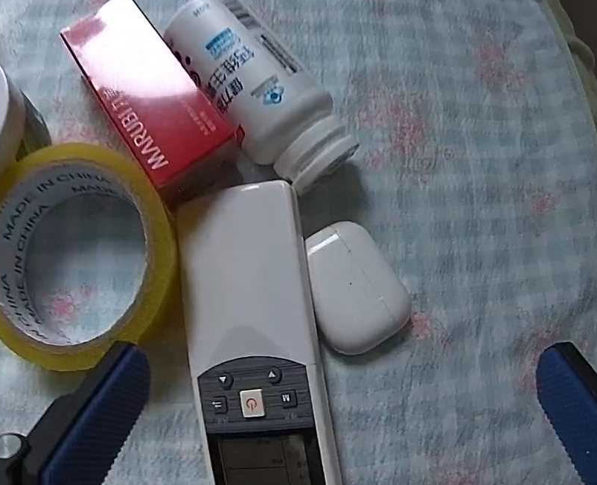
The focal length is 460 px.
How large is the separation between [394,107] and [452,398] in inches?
6.46

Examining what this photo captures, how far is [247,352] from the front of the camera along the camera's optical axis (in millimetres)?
194

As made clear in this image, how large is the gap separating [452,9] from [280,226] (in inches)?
7.76

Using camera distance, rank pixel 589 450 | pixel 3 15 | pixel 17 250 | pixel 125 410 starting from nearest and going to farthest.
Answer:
pixel 589 450, pixel 125 410, pixel 17 250, pixel 3 15

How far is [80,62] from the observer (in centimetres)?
18.5

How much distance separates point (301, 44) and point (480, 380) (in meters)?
0.216

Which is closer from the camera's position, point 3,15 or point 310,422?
point 310,422

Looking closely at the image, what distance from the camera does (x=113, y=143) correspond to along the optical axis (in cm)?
22.5

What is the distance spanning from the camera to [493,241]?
0.781 ft

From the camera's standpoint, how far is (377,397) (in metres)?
0.216

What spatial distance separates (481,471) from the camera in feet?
0.695

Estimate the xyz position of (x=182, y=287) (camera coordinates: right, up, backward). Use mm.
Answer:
(-53, -21, -202)

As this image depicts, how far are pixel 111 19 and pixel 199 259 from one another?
0.409 ft

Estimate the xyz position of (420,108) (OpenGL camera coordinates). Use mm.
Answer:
(70, 77, -249)

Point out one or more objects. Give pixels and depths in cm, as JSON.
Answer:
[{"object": "white earbud case", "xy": [356, 286], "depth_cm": 21.2}, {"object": "white remote", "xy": [261, 364], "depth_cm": 19.2}, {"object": "tape roll", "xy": [71, 256], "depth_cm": 21.7}]

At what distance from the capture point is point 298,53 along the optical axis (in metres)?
0.249

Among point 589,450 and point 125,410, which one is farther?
point 125,410

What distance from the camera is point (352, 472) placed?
0.680 feet
